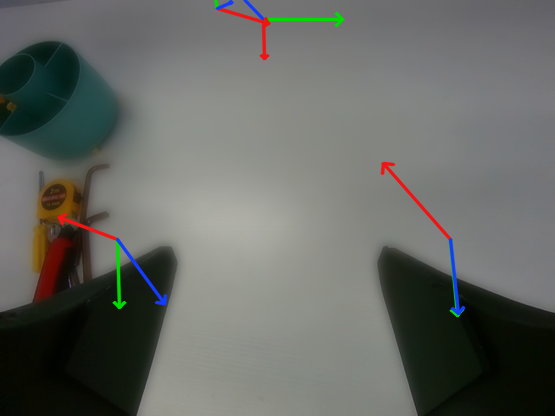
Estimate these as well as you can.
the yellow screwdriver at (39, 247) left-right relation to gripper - left
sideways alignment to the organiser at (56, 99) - 28.2 cm to the left
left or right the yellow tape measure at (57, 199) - left
